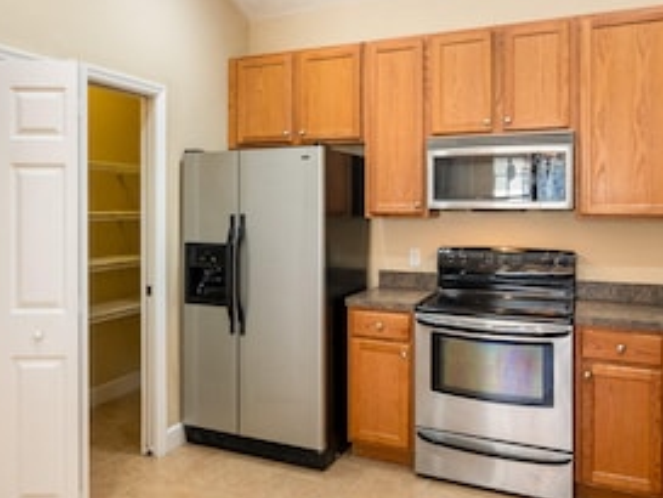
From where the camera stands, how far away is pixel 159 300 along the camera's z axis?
359 centimetres

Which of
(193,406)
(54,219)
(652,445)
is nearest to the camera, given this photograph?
(54,219)

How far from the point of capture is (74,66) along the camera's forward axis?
8.28ft

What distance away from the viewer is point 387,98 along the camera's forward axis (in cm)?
374

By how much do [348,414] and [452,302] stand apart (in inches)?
35.6

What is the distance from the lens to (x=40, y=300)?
259 centimetres

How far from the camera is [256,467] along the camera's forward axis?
142 inches

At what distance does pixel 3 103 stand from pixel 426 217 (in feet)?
8.19

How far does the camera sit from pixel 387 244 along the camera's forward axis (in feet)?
13.7

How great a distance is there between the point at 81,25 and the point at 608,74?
2.73 meters

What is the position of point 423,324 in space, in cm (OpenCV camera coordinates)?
(48, 39, 343)

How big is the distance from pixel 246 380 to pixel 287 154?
1.35 metres

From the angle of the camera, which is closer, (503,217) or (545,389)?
(545,389)

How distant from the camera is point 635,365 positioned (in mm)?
3132

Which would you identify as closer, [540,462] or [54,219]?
[54,219]

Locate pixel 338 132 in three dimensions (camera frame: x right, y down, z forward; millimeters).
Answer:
(27, -754, 3883)

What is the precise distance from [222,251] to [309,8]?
186 cm

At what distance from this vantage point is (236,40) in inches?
169

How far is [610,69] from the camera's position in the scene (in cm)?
328

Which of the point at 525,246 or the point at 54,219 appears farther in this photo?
the point at 525,246

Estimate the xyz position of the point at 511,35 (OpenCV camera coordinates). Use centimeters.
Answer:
(98, -120, 345)

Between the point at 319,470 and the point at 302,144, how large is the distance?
1.98m

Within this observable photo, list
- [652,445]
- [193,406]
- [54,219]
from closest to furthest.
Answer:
[54,219], [652,445], [193,406]
